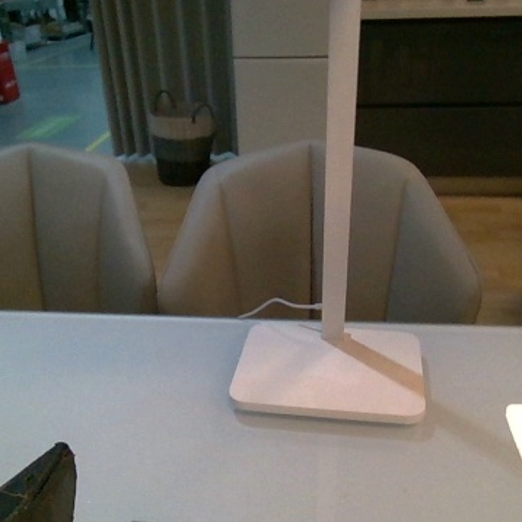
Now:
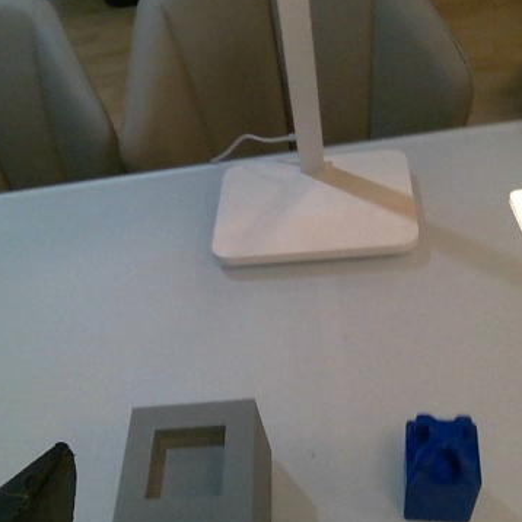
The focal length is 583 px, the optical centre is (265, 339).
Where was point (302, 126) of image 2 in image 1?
[328, 299]
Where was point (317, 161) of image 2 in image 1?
[337, 331]
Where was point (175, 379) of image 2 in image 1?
[172, 509]
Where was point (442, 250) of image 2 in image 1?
[445, 428]
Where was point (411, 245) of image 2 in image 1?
[418, 418]
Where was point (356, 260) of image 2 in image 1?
[363, 425]
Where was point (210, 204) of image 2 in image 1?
[232, 354]
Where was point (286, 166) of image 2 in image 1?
[308, 331]
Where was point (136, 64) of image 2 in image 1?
[188, 226]
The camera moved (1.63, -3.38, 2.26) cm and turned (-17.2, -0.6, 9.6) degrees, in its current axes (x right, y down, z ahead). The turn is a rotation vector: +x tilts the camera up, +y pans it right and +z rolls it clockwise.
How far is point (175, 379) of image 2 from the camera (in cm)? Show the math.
In image 1: (172, 509)
Lens distortion: small
Corrected for the turn = (172, 509) rotated by (17.2, 0.6, -9.6) degrees = (196, 342)
Parallax in y = 342 − 379 = -37 px
Pixels from centre = 342 − 339 = 3 px
Depth = (focal length × move down − pixels from centre × move ahead) / parallax = (583 × (-3.38) − 3 × 2.26) / (-37) = (-1970.54 − 6.78) / (-37) = -1977.32 / (-37) = 53.4 cm
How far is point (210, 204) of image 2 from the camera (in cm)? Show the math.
In image 1: (232, 354)
Lens distortion: small
Corrected for the turn = (232, 354) rotated by (17.2, 0.6, -9.6) degrees = (225, 181)
Parallax in y = 181 − 204 = -23 px
Pixels from centre = 181 − 339 = -158 px
Depth = (focal length × move down − pixels from centre × move ahead) / parallax = (583 × (-3.38) − (-158) × 2.26) / (-23) = (-1970.54 − (-357.08)) / (-23) = -1613.46 / (-23) = 70.2 cm
